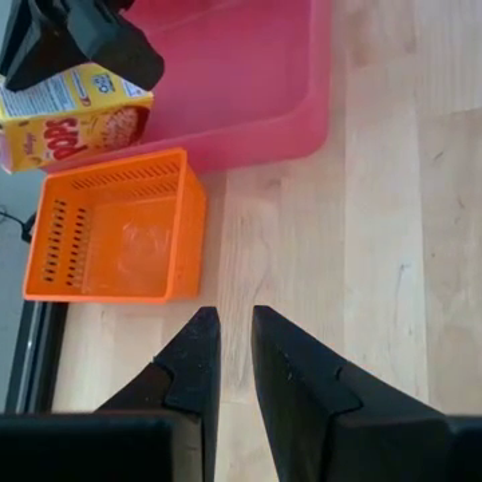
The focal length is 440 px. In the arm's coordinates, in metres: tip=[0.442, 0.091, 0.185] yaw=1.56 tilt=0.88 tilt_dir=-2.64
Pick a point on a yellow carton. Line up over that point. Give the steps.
Yellow carton: at (75, 118)
Where the gripper would land: (370, 377)
Gap right in the image ≈ -0.166 m
Gap up in the image ≈ 0.191 m
Image right, in the arm's axes = (cos(yaw), sin(yaw)) = (cos(1.56), sin(1.56)) = (0.011, 1.000)
Image up, in the arm's axes = (-sin(yaw), cos(yaw)) = (-1.000, 0.011)
Move = gap right · image right + gap up · image up = -0.166 · (0.011, 1.000) + 0.191 · (-1.000, 0.011) = (-0.193, -0.164) m
Target = tip + move = (0.442, 0.091) + (-0.193, -0.164) = (0.249, -0.073) m
Distance to move = √((-0.193)² + (-0.164)²) = 0.253 m
Lined up already (within 0.02 m)? 0.253 ≥ 0.02, so no
